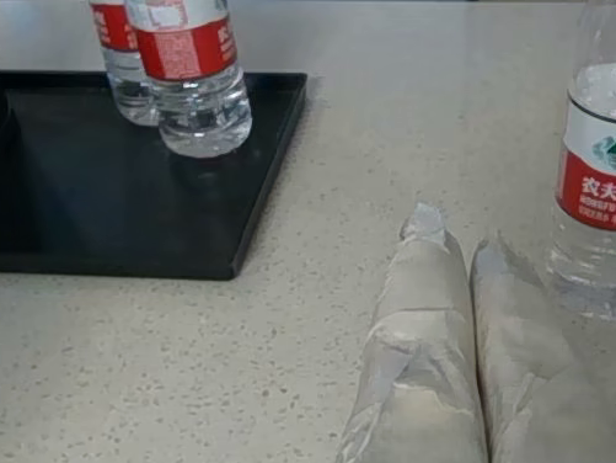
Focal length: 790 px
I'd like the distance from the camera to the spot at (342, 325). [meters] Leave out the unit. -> 0.394
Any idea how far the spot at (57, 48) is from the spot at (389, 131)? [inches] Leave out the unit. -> 13.9
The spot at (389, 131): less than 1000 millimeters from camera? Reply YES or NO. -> YES
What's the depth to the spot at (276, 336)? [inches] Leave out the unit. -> 15.4
